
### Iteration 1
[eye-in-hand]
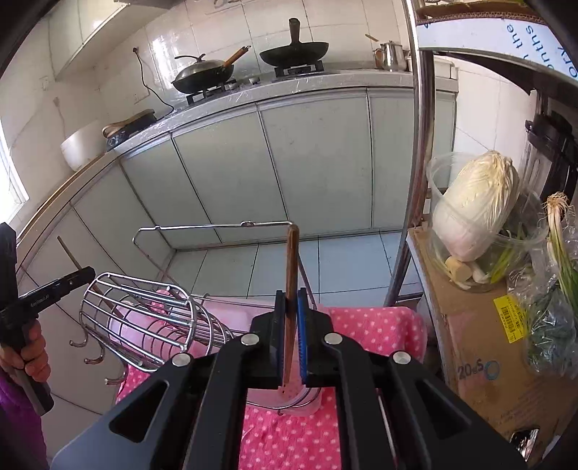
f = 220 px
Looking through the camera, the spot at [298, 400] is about 13.5 cm away.

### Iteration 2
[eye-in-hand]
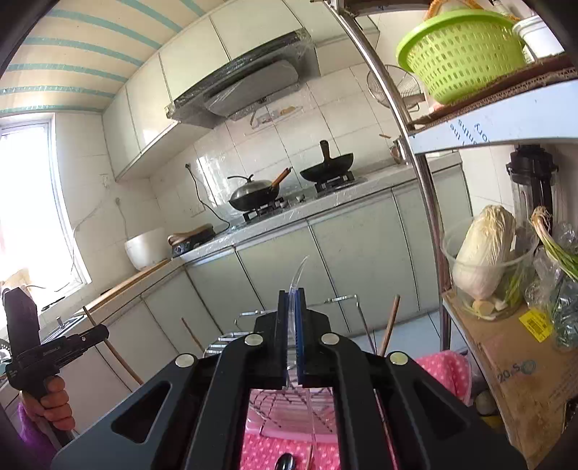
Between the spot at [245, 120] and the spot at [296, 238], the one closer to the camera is the spot at [296, 238].
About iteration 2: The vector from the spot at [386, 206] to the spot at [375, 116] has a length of 77.9 cm.
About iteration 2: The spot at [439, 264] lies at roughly 45.2 cm from the camera.
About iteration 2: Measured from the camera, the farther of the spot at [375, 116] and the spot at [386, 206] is the spot at [375, 116].
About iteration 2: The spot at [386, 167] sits 117.8 cm from the camera.
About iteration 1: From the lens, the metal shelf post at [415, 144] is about 31.6 cm away.
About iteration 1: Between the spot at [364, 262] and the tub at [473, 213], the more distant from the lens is the spot at [364, 262].
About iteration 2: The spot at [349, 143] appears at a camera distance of 133.3 cm.
